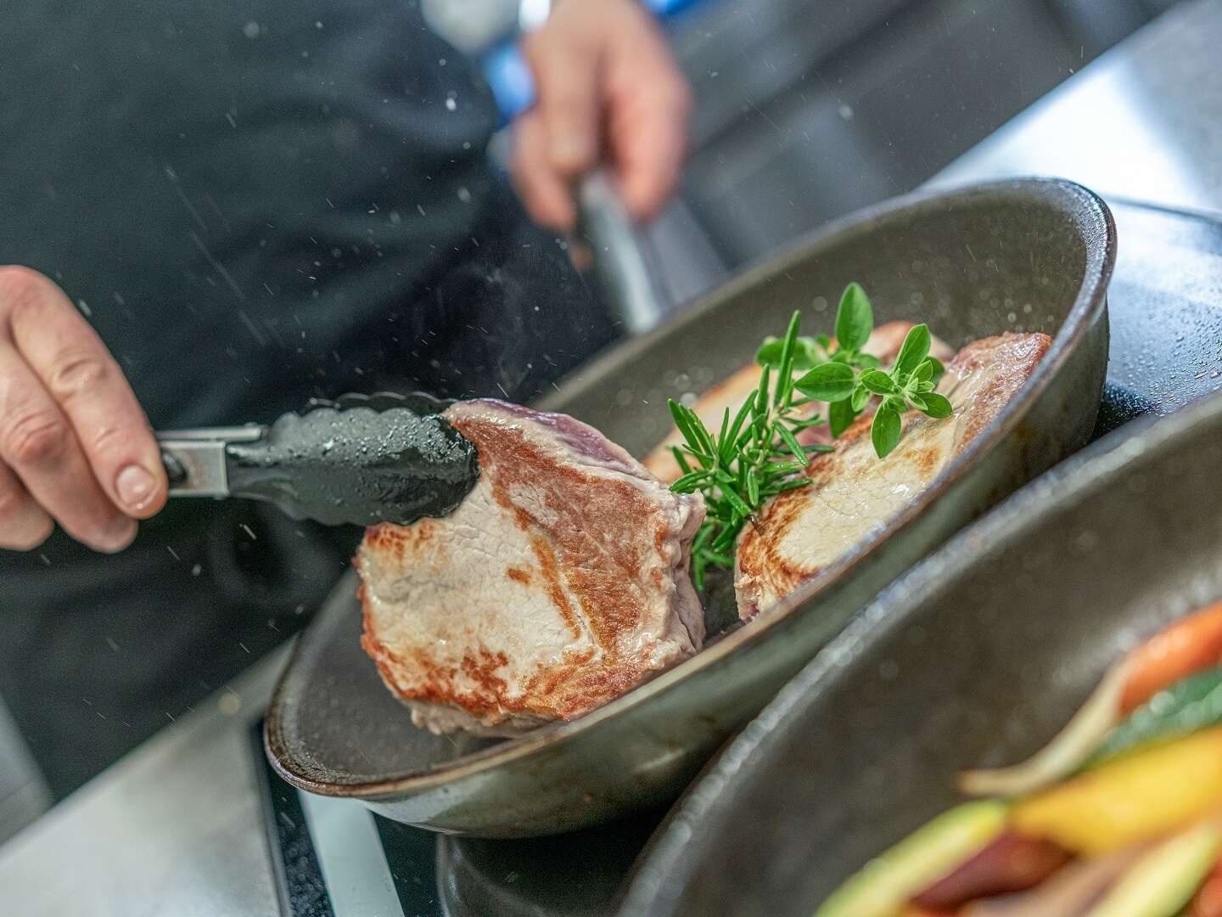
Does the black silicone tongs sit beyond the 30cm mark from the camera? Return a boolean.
True
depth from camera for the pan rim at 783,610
39.4cm.
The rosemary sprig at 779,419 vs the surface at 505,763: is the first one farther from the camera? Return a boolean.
True
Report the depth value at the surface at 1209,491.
36.8cm.
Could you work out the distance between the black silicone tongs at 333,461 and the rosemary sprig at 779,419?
12.4cm.
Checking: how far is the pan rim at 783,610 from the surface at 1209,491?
9.5cm.
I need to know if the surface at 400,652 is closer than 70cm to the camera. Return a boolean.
True
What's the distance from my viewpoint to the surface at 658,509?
45.1cm.
